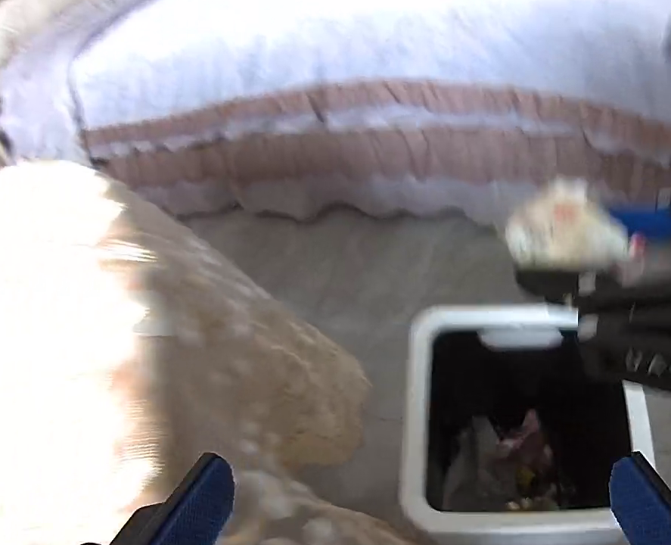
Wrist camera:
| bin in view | yes |
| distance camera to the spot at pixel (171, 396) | 6in |
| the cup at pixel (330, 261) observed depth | not in frame |
